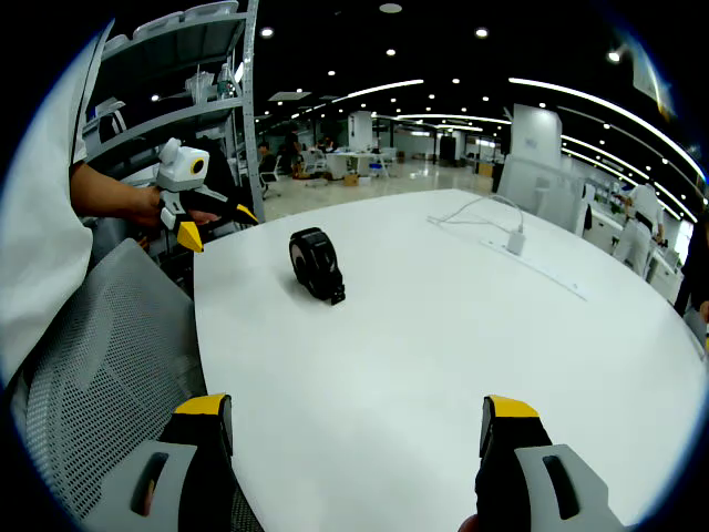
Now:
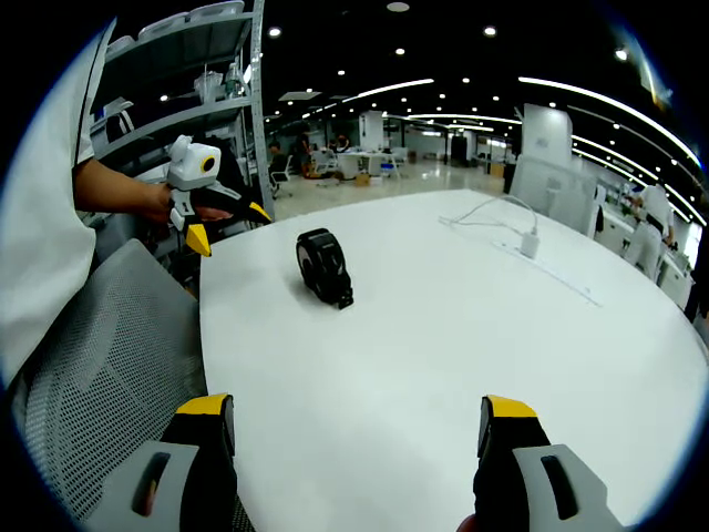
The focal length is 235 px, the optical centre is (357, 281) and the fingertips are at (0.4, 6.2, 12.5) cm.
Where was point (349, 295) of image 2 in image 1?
[340, 292]
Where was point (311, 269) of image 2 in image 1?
[304, 267]
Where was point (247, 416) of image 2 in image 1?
[245, 411]
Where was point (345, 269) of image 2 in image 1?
[337, 267]
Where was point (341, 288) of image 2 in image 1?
[333, 285]
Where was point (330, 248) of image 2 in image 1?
[323, 246]
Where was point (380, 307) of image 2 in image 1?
[373, 305]
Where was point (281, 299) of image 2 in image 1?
[275, 297]
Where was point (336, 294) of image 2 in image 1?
[328, 290]
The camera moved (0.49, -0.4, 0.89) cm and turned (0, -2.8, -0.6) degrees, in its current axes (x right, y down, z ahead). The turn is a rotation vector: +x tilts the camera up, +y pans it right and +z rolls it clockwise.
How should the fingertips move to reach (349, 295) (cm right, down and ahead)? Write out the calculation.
In image 1: (340, 292)
Lens distortion: small
With the camera's turn undone = (340, 292) rotated by (0, 2.8, 0.6) degrees = (351, 292)
Parallax in y = 292 - 295 = -3 px, too small to triangulate
Depth ≈ 30.4 cm
Right of the camera = (x - centre x) · depth / focal length = (349 - 357) · 30.4 / 235 = -1.0 cm
Down from the camera = (y - centre y) · depth / focal length = (295 - 281) · 30.4 / 235 = 1.8 cm
Offset = (right, down, depth) - fingertips = (-1.0, 1.8, 30.4) - (0.4, 6.2, 12.5) = (-1.4, -4.4, 17.9) cm
Between the fingers? no
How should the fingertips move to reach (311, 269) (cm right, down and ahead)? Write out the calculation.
In image 1: (304, 267)
Lens distortion: small
With the camera's turn undone = (304, 267) rotated by (0, 2.8, 0.6) degrees = (316, 267)
Parallax in x = 316 - 311 = 5 px, too small to triangulate
Depth ≈ 31.2 cm
Right of the camera = (x - centre x) · depth / focal length = (311 - 357) · 31.2 / 235 = -6.1 cm
Down from the camera = (y - centre y) · depth / focal length = (269 - 281) · 31.2 / 235 = -1.6 cm
Offset = (right, down, depth) - fingertips = (-6.1, -1.6, 31.2) - (0.4, 6.2, 12.5) = (-6.5, -7.8, 18.7) cm
Between the fingers? no
